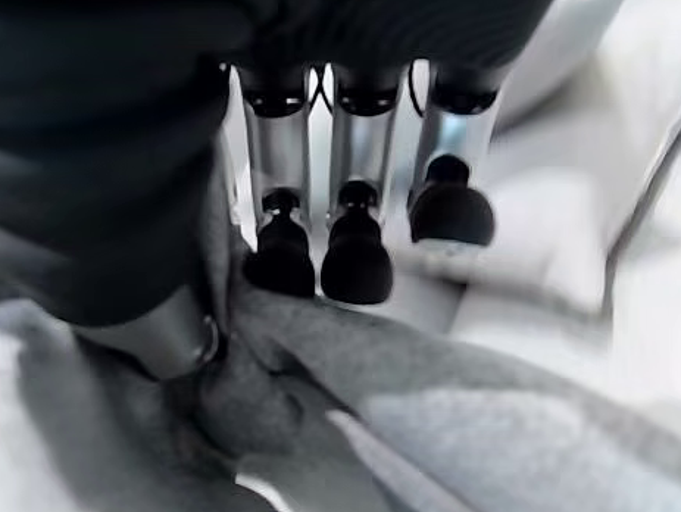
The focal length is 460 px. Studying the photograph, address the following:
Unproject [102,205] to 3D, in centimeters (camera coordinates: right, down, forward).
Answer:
(-3.4, -0.7, 6.5)

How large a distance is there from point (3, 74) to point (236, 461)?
85 mm

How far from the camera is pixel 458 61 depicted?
0.09 meters

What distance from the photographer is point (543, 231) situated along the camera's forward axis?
0.46m

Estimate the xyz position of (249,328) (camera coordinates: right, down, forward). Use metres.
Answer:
(-0.020, 0.016, 0.101)

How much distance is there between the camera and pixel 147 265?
0.255 ft

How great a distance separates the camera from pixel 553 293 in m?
0.44

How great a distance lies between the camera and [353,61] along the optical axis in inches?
3.44

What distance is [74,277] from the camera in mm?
74

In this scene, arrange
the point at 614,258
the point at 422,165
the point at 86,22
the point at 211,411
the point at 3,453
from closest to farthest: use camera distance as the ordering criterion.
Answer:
the point at 86,22
the point at 3,453
the point at 211,411
the point at 422,165
the point at 614,258

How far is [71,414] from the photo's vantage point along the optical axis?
7.8 centimetres

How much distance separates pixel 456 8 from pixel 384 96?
0.158ft

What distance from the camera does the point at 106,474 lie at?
0.07 meters

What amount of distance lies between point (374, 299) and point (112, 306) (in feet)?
0.21

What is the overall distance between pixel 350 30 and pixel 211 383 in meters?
0.08

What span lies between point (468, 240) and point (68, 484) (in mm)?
100

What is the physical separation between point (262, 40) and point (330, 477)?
0.297ft

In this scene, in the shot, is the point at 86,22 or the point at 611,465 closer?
the point at 86,22

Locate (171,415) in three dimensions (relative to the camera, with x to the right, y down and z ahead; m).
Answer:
(-0.035, 0.033, 0.092)

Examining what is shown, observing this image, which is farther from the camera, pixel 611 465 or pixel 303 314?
pixel 303 314

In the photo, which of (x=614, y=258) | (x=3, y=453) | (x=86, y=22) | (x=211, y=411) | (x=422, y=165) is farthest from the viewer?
(x=614, y=258)

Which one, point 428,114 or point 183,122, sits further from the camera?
point 428,114

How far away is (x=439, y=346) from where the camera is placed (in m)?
0.09
